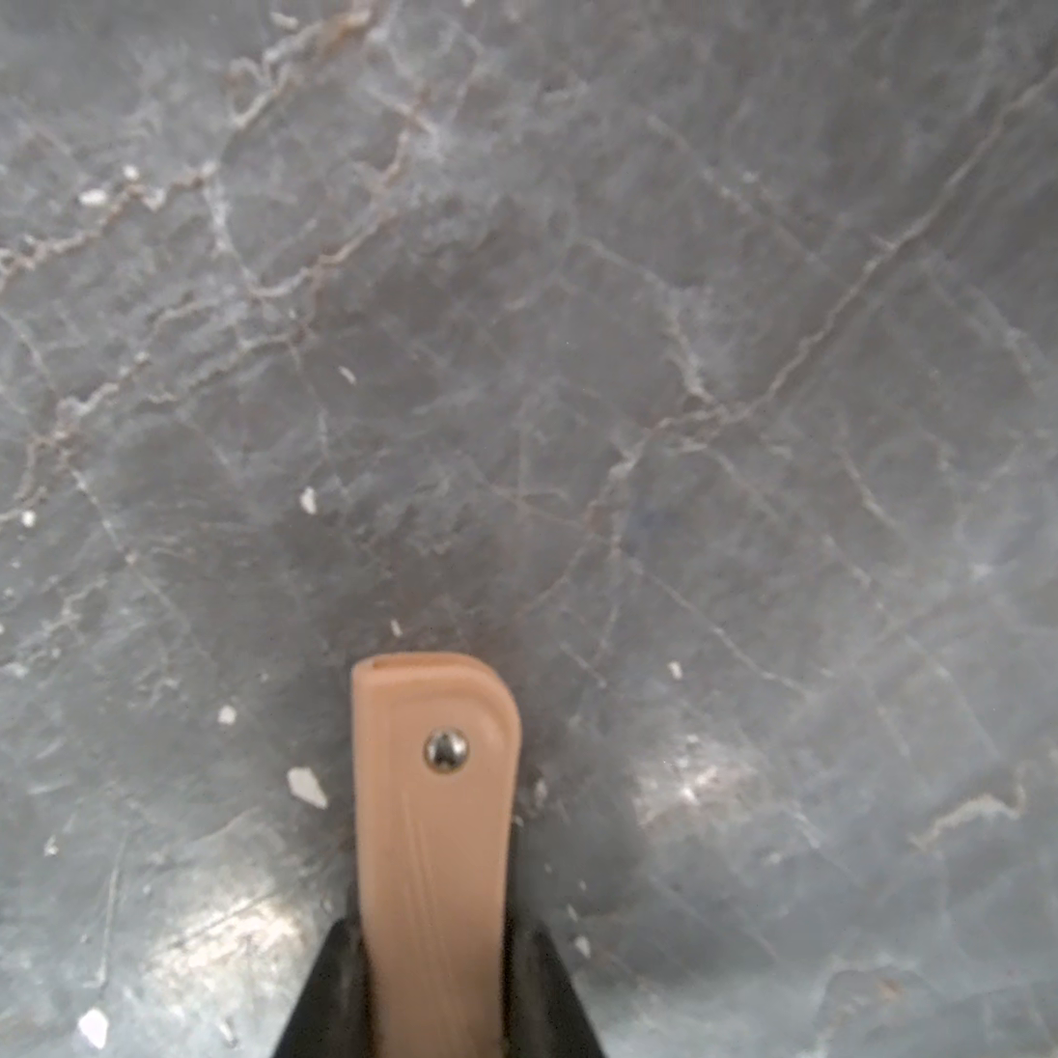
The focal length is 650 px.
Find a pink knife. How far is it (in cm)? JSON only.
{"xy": [434, 801], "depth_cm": 8.4}
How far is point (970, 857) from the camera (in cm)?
9.3
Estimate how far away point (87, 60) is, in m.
0.077
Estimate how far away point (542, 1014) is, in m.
0.074
